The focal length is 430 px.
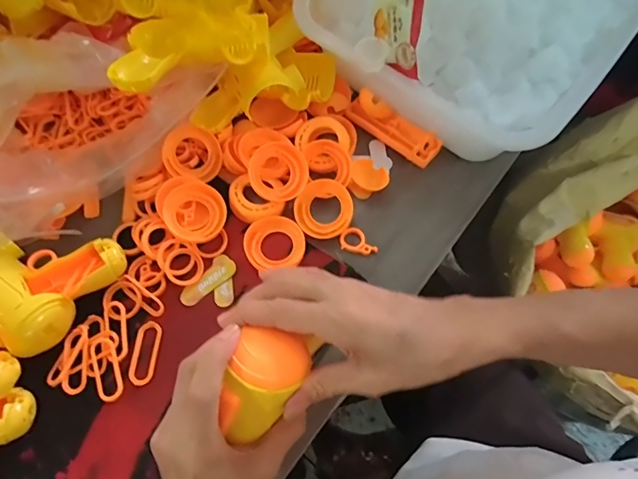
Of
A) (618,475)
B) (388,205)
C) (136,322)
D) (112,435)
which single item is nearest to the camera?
(618,475)

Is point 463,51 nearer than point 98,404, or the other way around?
point 98,404

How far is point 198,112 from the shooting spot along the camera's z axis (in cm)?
49.2

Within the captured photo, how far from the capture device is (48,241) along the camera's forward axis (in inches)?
17.15

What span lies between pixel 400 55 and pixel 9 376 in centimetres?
42.4

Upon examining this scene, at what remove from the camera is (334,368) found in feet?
0.85

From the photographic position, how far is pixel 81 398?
14.39 inches

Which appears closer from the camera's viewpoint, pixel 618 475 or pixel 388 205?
pixel 618 475

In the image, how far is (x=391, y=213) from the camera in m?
0.45

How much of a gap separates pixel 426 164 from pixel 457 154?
3.8 centimetres

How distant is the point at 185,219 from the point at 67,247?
0.12 metres

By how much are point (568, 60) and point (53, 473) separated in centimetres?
58.8

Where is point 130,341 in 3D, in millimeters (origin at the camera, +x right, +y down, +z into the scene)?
(-168, 91, 384)

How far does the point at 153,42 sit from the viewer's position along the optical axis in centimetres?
42.6

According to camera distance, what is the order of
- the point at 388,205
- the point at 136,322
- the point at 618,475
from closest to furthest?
the point at 618,475 < the point at 136,322 < the point at 388,205

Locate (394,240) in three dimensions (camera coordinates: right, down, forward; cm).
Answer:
(7.5, 0.1, 43.2)

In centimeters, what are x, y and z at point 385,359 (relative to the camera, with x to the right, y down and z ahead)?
(3.8, 6.8, 24.6)

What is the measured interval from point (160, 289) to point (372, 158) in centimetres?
25.4

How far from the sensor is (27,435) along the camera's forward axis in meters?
0.35

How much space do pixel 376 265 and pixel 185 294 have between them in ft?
0.60

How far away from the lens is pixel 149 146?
0.45 meters

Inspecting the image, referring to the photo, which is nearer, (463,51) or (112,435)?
(112,435)

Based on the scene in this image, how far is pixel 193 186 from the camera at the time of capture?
42.9cm
